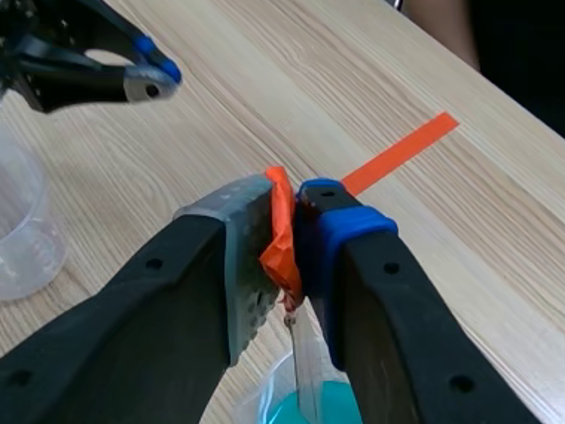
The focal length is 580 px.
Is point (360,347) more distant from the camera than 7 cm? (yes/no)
yes

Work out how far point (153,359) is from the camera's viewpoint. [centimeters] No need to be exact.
It's 8 cm away.

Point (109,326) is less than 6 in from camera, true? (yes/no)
yes

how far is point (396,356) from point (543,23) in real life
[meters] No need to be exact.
Just about 0.62 m.

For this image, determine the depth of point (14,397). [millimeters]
Roughly 65 mm.

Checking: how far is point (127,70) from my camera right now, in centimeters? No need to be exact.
33 cm from the camera.

